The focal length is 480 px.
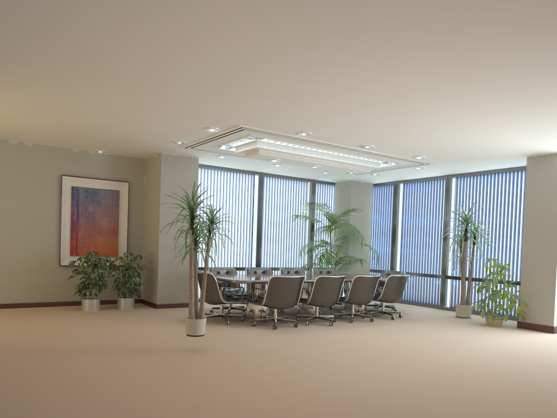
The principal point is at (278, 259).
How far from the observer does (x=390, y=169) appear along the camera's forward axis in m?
10.2

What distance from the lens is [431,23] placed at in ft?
11.9

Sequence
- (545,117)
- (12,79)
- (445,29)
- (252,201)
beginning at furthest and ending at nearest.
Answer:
(252,201)
(545,117)
(12,79)
(445,29)

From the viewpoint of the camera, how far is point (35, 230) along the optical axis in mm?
8959

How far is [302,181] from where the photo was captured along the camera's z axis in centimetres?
1226

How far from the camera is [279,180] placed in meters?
11.8

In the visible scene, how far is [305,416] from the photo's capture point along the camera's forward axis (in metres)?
3.74

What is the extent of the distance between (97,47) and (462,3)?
3.08 m

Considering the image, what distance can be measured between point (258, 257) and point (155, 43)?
24.7ft

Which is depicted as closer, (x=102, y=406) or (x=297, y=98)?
(x=102, y=406)

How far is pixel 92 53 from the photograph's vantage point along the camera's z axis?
4.45 metres

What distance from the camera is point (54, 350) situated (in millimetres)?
5629

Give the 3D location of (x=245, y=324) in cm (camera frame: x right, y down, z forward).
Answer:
(-55, 106, 790)

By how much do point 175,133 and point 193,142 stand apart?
63cm

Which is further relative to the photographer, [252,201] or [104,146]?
[252,201]

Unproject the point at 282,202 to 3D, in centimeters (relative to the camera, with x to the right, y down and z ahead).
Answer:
(9, -144, 1197)

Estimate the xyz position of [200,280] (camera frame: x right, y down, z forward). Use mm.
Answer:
(-1285, 337, 7897)

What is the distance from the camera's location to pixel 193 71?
4.82 metres

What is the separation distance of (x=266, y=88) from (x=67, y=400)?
12.1 ft

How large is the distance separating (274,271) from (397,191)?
369 centimetres

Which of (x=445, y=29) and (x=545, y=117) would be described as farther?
(x=545, y=117)

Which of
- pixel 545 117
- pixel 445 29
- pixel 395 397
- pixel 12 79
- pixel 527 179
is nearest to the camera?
pixel 445 29

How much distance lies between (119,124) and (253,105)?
2390 millimetres
